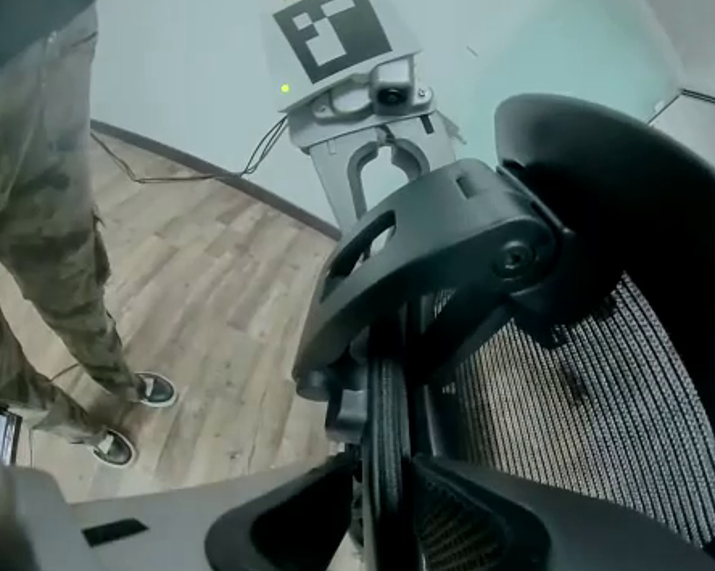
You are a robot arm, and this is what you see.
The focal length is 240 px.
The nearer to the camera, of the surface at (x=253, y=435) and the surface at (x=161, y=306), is the surface at (x=253, y=435).
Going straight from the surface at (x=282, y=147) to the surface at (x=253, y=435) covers 66.7 inches.
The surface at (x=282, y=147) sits 62.1 inches from the camera.
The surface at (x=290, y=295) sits 51.3 inches from the camera.
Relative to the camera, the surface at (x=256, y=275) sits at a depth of 50.3 inches.
